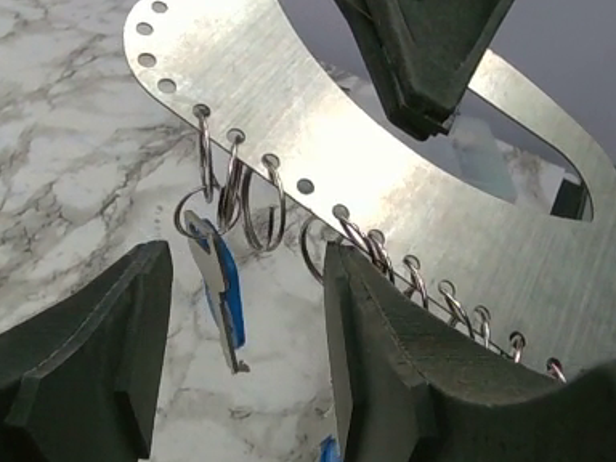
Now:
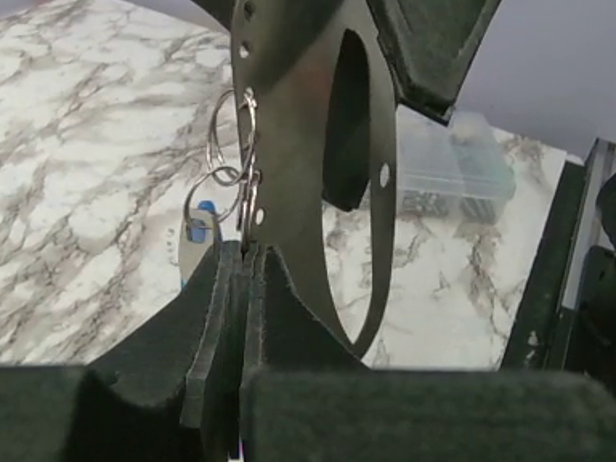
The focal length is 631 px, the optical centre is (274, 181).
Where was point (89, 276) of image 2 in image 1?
[70, 246]
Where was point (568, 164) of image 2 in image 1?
[565, 182]
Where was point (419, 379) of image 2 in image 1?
on the gripper
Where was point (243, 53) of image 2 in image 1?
moved
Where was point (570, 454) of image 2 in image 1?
on the gripper
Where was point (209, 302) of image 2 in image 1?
on the gripper
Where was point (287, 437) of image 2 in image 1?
on the gripper
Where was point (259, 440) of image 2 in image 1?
on the gripper
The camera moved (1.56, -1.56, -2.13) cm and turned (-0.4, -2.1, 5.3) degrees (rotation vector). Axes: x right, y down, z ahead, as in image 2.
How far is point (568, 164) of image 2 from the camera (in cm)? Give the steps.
Match in image 1: (565, 182)
Lens distortion: small
With the camera's turn undone = (565, 182) rotated by (0.4, 2.1, -5.3) degrees = (592, 149)
Shift in x = 592 − 568 = 24 px
Pixels from centre = 592 − 274 = 318 px
Depth = (focal length × move right − pixels from centre × move ahead) ÷ shift = (631 × 1.56 − 318 × (-2.13)) ÷ 24 = (984.36 − (-677.34)) ÷ 24 = 1661.7 ÷ 24 = 69.2 cm
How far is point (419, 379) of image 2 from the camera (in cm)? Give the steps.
Match in image 1: it moves with the camera, so can't triangulate
Depth by eye ≈ 3.3 cm
